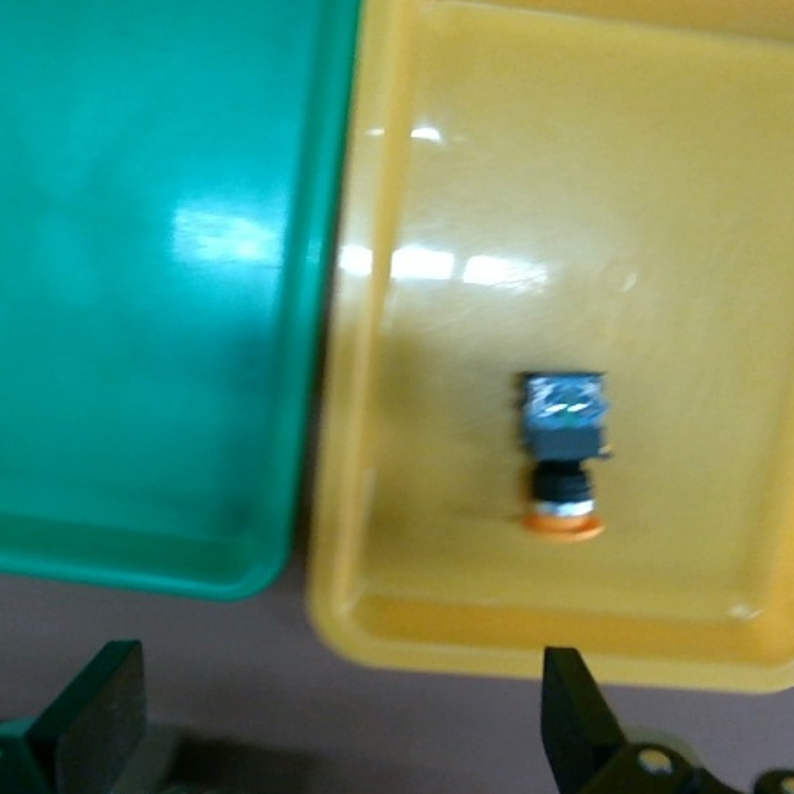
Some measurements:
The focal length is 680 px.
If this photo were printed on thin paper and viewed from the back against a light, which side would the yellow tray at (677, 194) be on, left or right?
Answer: left
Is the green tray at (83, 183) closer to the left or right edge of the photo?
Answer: left
